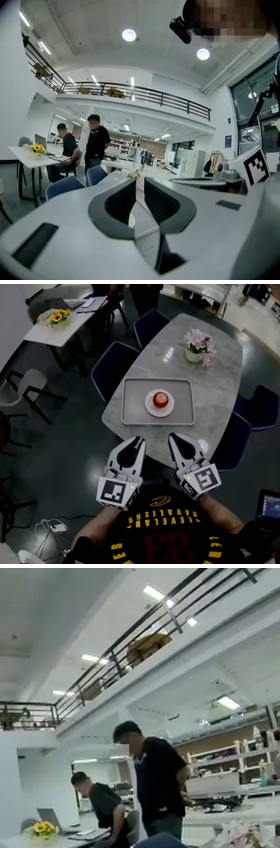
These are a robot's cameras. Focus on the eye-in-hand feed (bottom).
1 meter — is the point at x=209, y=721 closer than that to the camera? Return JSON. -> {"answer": false}
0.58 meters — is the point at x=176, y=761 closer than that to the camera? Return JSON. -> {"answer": false}
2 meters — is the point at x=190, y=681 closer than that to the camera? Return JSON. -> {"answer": false}
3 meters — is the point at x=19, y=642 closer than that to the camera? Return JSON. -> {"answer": false}
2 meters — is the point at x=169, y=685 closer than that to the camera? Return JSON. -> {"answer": false}
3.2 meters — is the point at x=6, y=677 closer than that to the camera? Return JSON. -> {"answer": false}
